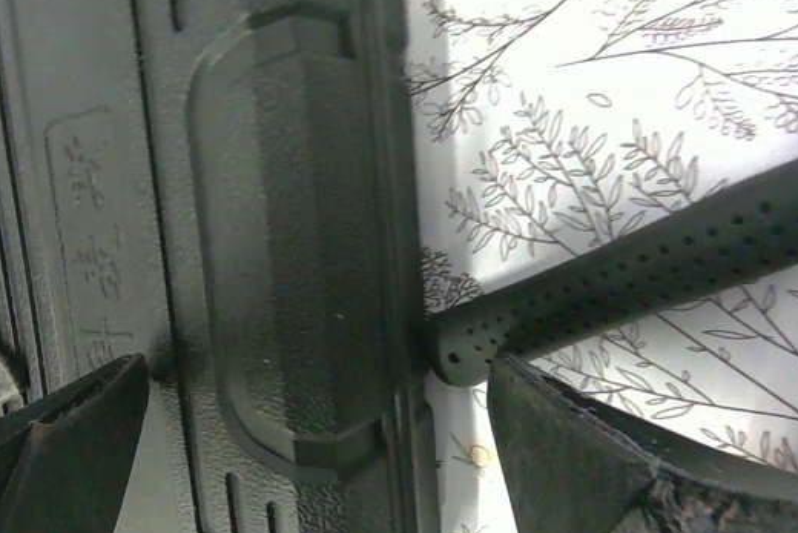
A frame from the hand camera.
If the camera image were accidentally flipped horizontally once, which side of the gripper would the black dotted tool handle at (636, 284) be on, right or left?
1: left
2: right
1
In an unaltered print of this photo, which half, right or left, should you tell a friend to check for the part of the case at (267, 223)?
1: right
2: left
2
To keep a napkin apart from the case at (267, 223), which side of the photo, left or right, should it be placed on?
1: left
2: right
2
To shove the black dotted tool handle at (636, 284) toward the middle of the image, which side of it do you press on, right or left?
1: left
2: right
2
